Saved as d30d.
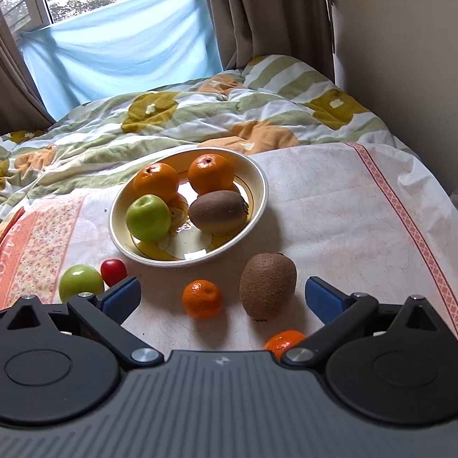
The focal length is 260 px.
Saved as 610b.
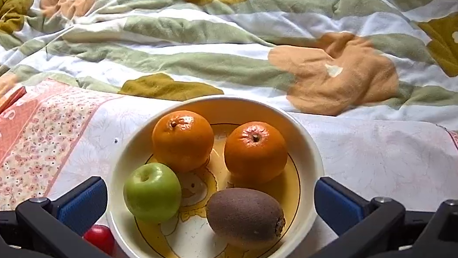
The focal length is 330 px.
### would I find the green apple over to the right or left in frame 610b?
left

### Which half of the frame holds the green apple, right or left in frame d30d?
left

